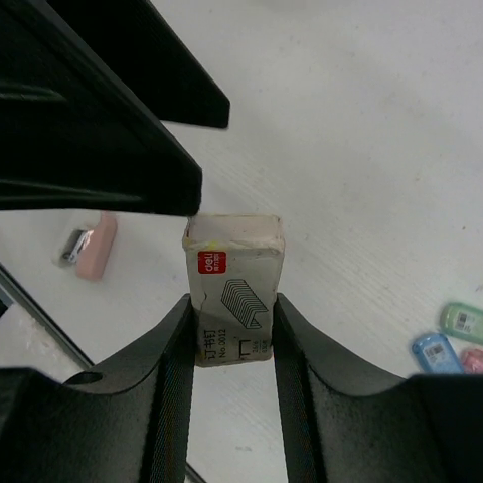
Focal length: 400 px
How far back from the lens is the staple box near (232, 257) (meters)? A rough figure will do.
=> about 0.11 m
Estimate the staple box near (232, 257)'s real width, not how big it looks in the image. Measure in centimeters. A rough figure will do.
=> about 3 cm
